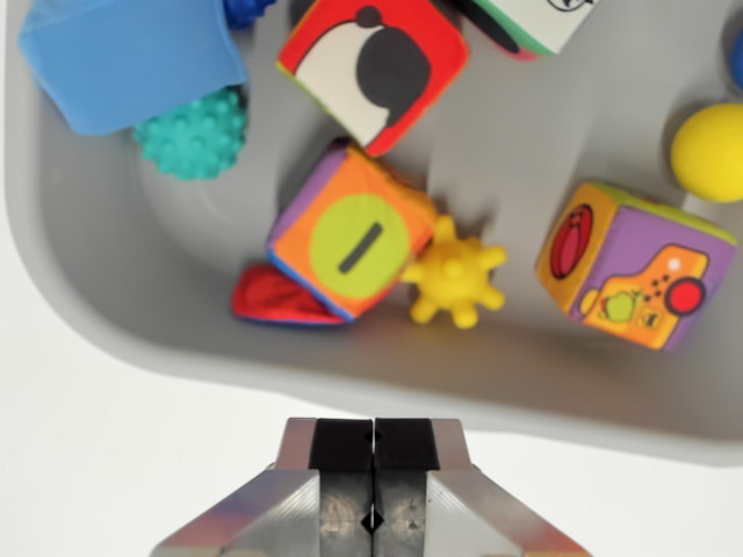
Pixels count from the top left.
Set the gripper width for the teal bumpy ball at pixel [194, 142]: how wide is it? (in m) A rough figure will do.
0.06 metres
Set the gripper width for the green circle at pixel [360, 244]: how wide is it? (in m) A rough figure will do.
0.06 metres
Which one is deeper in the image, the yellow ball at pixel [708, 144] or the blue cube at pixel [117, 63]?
the yellow ball
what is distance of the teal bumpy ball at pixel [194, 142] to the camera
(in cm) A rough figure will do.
35 centimetres
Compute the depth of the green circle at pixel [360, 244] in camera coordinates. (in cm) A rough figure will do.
35 centimetres
